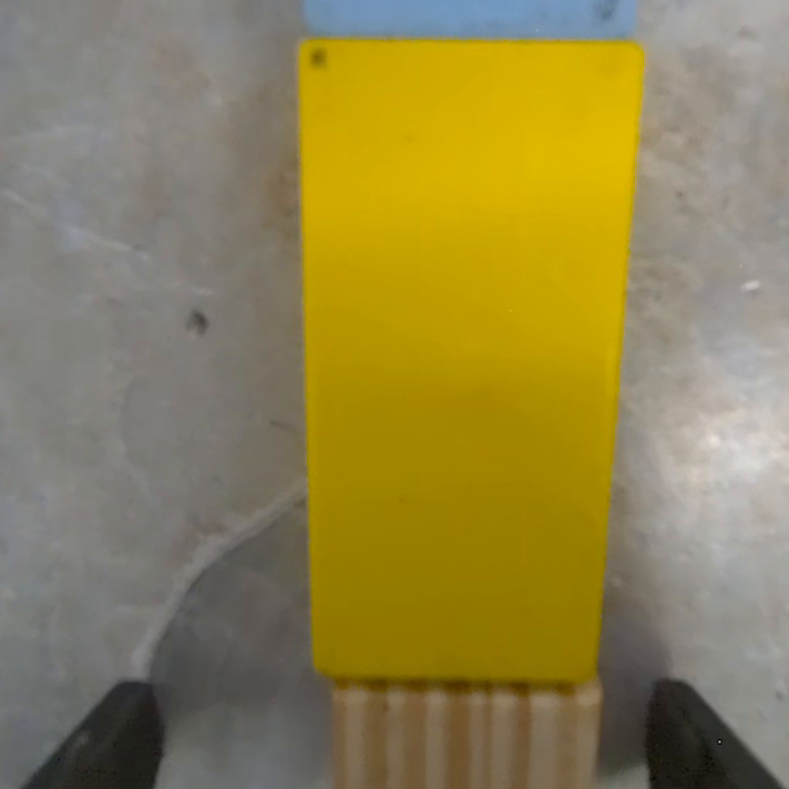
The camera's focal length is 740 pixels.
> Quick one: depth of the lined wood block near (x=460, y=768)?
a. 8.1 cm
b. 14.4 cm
a. 8.1 cm
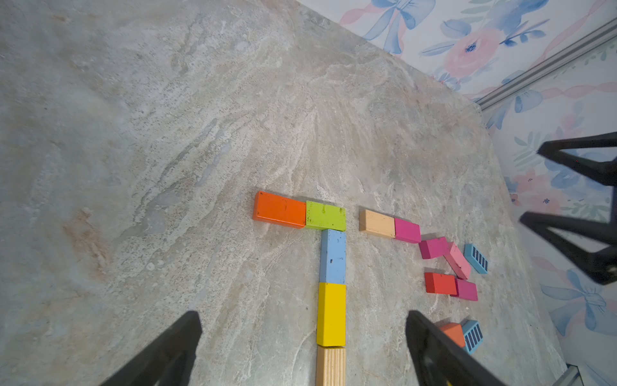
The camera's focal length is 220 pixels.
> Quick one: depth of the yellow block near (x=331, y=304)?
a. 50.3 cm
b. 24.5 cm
b. 24.5 cm
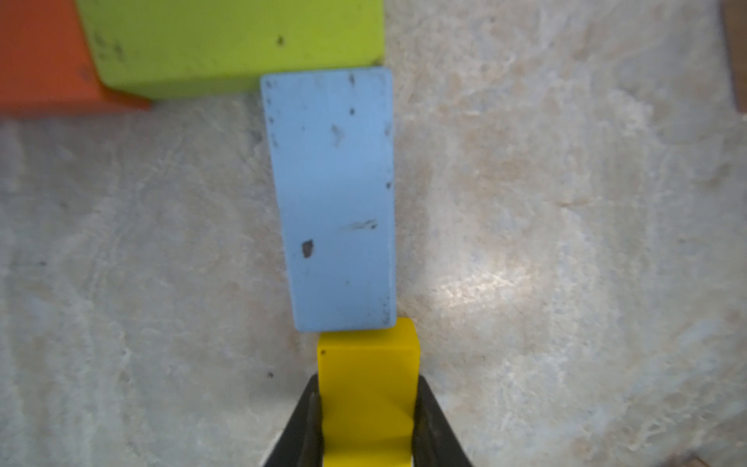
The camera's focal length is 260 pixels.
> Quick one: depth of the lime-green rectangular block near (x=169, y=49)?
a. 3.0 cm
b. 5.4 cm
b. 5.4 cm
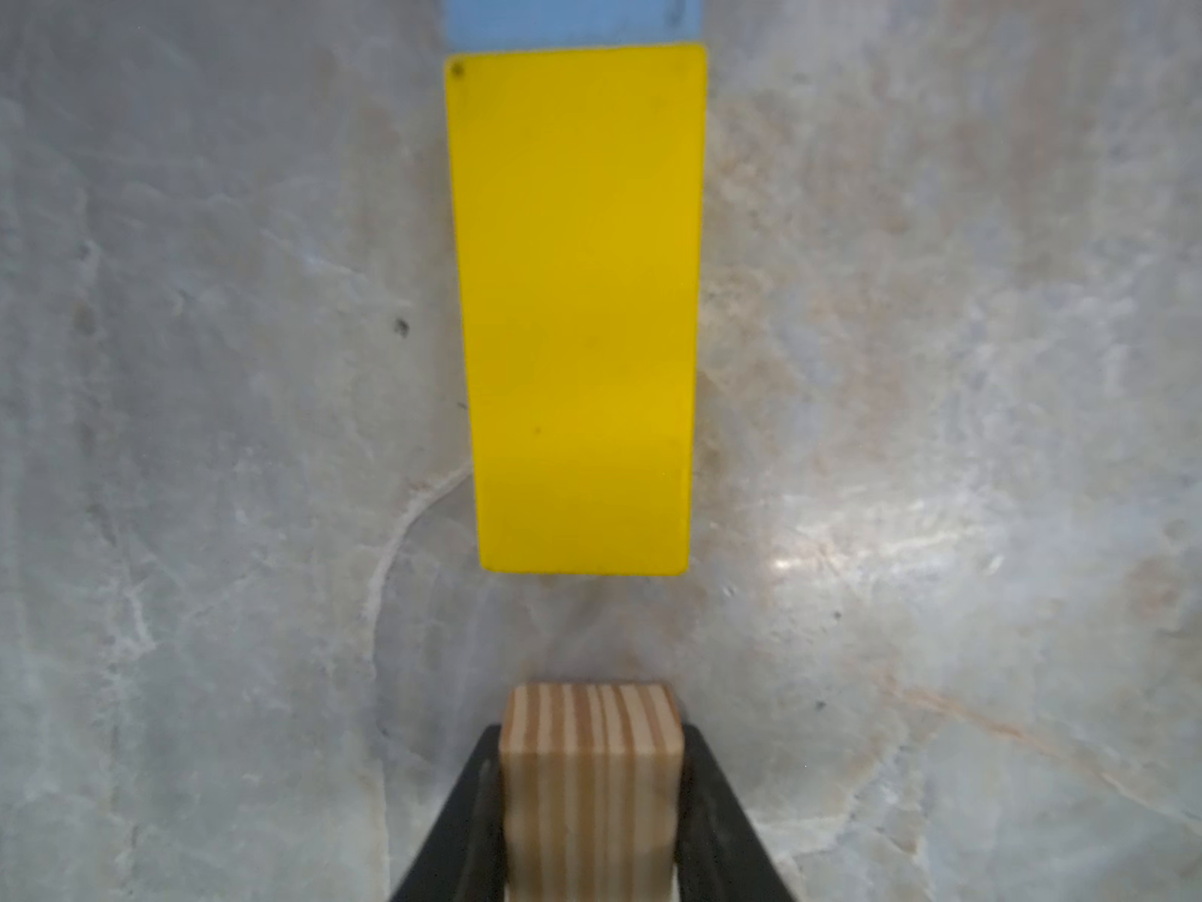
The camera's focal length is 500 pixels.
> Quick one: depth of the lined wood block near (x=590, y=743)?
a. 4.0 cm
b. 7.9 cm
b. 7.9 cm
